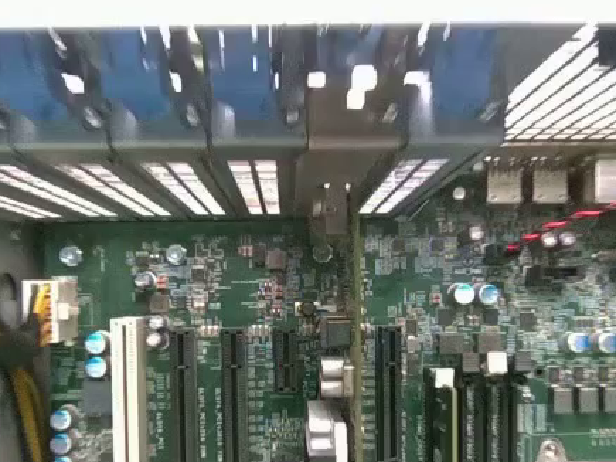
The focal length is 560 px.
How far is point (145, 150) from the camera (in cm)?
12.0
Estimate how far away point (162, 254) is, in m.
0.224
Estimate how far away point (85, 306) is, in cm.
22.3
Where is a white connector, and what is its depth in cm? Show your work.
Pixel: (64, 288)
Endpoints: (50, 279), (50, 343)
Apparent size = 343 − 279 = 64 px
Real size ≈ 2.3 cm
Distance from the camera = focal length × real size ÷ apparent size = 560 × 2.3 ÷ 64 = 20.1 cm
